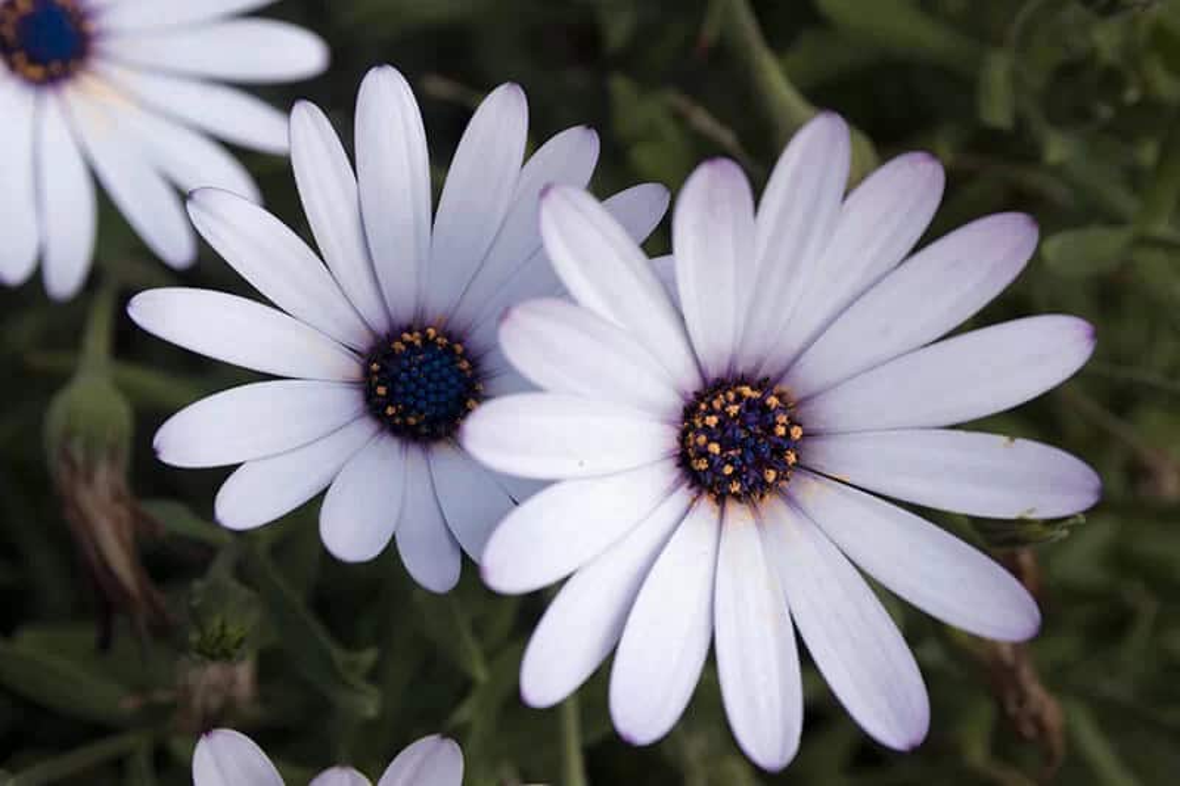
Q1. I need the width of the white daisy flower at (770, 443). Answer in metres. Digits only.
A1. 0.06

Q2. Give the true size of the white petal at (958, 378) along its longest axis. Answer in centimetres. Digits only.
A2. 3

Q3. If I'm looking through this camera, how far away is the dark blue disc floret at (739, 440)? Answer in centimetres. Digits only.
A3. 21

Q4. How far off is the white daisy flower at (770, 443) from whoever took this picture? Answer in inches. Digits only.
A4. 9

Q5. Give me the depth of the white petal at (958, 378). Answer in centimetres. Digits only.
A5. 21

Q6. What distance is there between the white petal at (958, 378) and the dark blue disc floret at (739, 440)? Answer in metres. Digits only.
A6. 0.02

